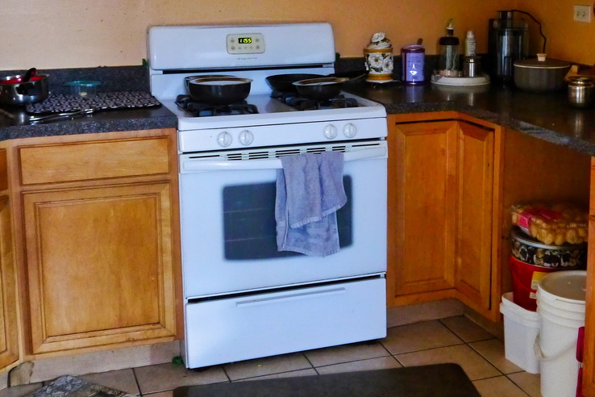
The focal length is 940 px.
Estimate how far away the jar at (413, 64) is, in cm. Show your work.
Endpoints: (417, 39), (419, 84)
Actual size ≈ 19.5 cm
Apparent size = √((419 − 417)² + (84 − 39)²) = 45 px
Distance = focal length × actual size ÷ apparent size = 940 × 19.5 ÷ 45 = 407.3 cm
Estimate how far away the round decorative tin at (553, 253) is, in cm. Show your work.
Endpoints: (510, 243), (586, 260)
Actual size ≈ 27.9 cm
Apparent size = √((586 − 510)² + (260 − 243)²) = 78 px
Distance = focal length × actual size ÷ apparent size = 940 × 27.9 ÷ 78 = 336.2 cm
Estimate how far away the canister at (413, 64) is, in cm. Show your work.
Endpoints: (417, 39), (419, 84)
Actual size ≈ 19.5 cm
Apparent size = √((419 − 417)² + (84 − 39)²) = 45 px
Distance = focal length × actual size ÷ apparent size = 940 × 19.5 ÷ 45 = 407.3 cm
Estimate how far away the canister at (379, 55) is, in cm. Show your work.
Endpoints: (377, 32), (380, 84)
Actual size ≈ 22.5 cm
Apparent size = √((380 − 377)² + (84 − 32)²) = 52 px
Distance = focal length × actual size ÷ apparent size = 940 × 22.5 ÷ 52 = 406.7 cm
